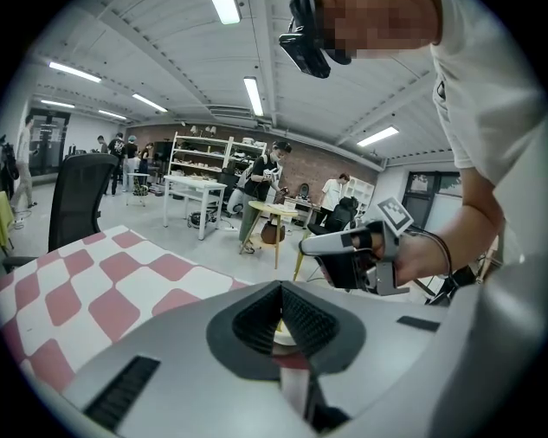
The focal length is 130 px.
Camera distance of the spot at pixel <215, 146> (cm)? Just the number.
356.9
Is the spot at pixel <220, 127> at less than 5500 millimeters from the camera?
Yes.
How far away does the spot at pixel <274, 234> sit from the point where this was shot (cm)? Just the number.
154.2
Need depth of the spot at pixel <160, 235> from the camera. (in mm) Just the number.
1507
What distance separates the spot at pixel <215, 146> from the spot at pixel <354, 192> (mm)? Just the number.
4664
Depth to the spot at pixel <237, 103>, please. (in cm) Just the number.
267.5
